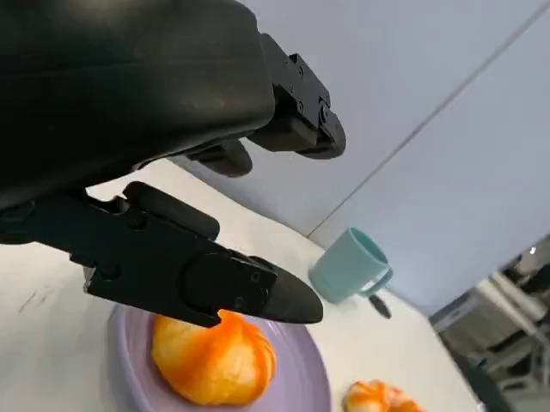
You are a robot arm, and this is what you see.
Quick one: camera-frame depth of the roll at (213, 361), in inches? 8.9 inches
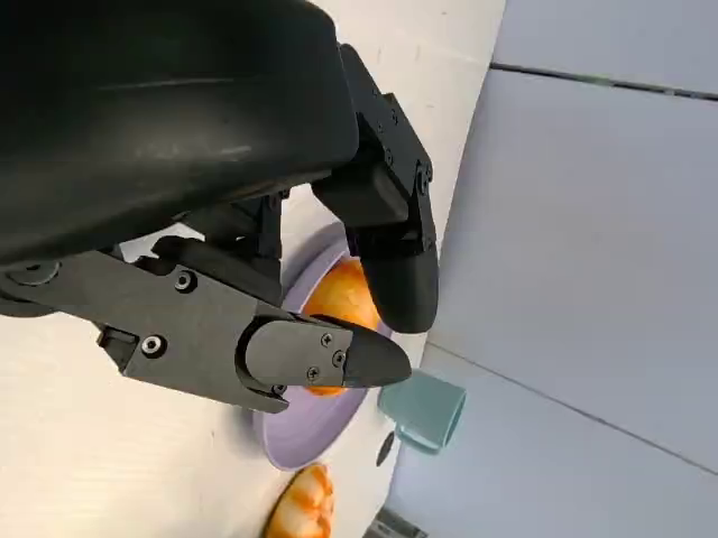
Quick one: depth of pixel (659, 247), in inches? 19.4 inches
